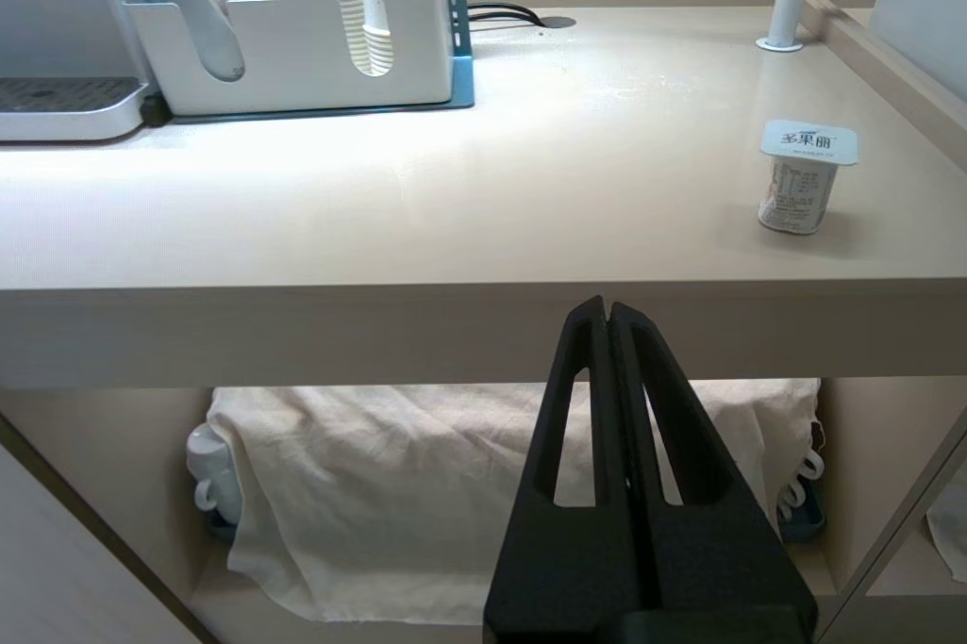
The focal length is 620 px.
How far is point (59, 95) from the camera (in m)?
0.583
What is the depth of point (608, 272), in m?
0.410
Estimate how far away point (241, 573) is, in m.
0.754
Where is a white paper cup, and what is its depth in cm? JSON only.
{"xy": [803, 177], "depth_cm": 41.4}
